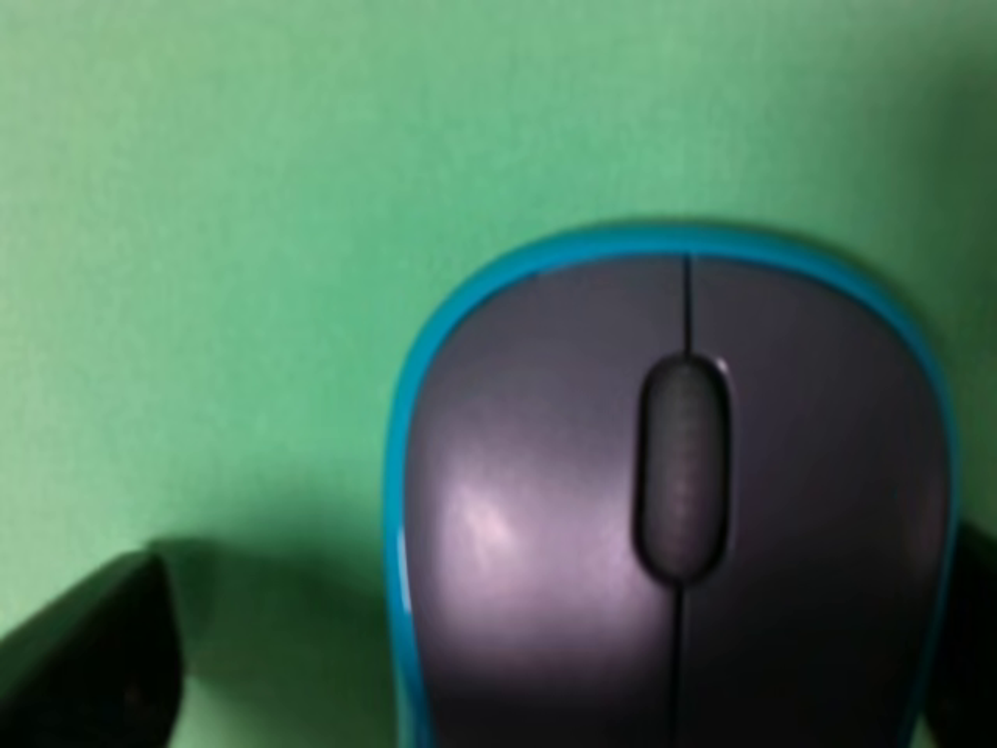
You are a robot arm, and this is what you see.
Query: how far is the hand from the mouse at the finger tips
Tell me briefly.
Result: Straight-line range from the fingertips to the mouse: 1.6 in.
